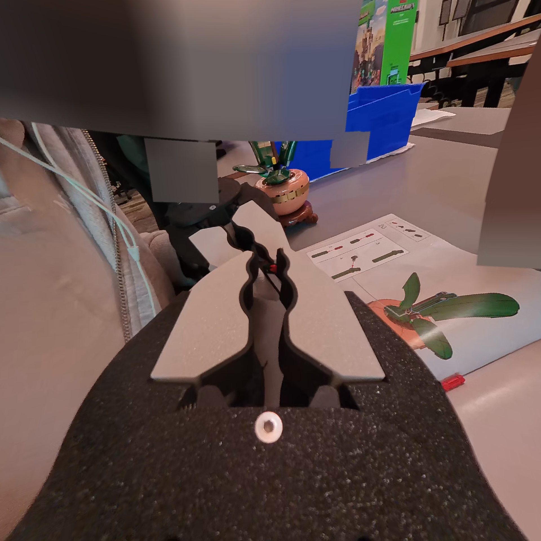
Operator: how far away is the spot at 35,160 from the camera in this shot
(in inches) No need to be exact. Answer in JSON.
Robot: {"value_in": 6}
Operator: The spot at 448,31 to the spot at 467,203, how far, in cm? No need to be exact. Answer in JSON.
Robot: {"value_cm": 614}
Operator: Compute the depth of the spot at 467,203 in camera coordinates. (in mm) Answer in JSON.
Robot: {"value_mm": 287}
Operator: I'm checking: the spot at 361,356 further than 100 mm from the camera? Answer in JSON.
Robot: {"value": false}
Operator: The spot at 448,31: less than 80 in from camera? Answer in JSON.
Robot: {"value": false}
